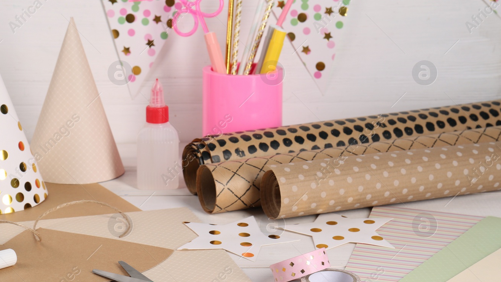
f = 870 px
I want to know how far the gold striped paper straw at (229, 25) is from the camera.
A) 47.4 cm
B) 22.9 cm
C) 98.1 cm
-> C
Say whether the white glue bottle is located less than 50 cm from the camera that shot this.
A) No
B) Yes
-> A
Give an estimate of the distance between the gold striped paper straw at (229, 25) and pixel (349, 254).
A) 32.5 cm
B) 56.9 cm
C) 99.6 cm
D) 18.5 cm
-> A
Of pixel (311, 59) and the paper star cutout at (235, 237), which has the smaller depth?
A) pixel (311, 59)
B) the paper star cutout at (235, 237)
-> B
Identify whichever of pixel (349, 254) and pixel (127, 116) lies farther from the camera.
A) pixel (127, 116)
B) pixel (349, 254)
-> A
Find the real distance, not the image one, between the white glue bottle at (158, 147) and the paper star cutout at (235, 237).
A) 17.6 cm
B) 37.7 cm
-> A
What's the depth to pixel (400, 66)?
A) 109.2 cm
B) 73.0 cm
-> A
